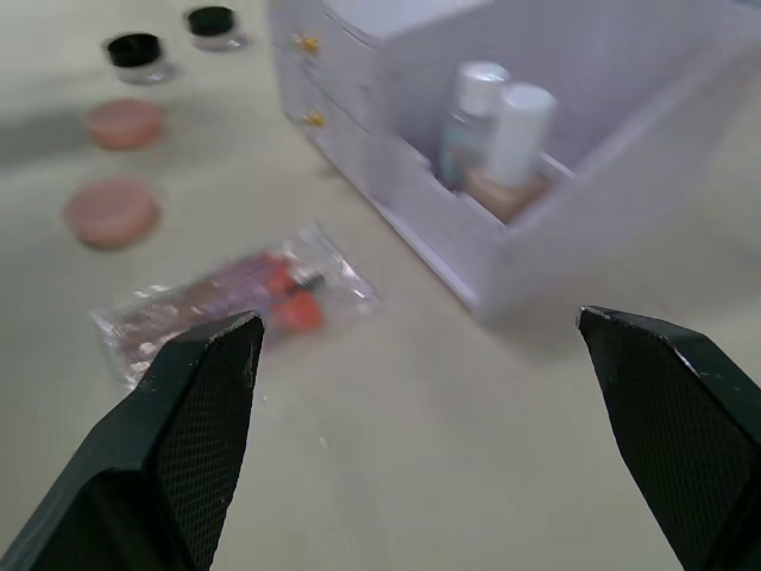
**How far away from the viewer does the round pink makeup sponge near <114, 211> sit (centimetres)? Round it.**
around 31 centimetres

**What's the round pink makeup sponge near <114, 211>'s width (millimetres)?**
around 54 millimetres

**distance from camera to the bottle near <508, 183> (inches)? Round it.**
around 9 inches

